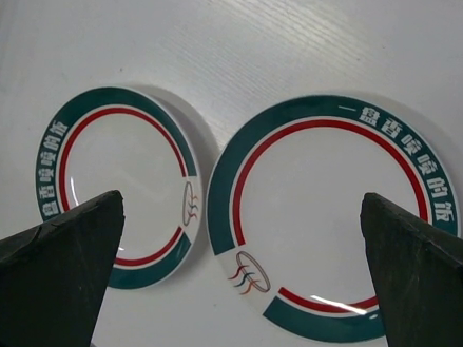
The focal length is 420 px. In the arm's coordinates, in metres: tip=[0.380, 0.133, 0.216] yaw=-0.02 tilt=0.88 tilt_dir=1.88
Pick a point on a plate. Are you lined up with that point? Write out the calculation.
Plate: at (292, 177)
Going straight down, the gripper lands at: (339, 159)
Offset right in the image: about -0.039 m
Offset up in the image: about -0.016 m
Image right, in the arm's axes = (cos(yaw), sin(yaw)) = (cos(-0.02), sin(-0.02)) = (1.000, -0.020)
Image up, in the arm's axes = (-sin(yaw), cos(yaw)) = (0.020, 1.000)
Move = offset right * image right + offset up * image up = -0.039 * (1.000, -0.020) + (-0.016) * (0.020, 1.000) = (-0.039, -0.015) m
Goal = tip + move = (0.380, 0.133) + (-0.039, -0.015) = (0.341, 0.118) m
Distance to move = sqrt((-0.039)^2 + (-0.015)^2) = 0.042 m
Lined up (within 0.02 m)? 0.042 >= 0.02, so no
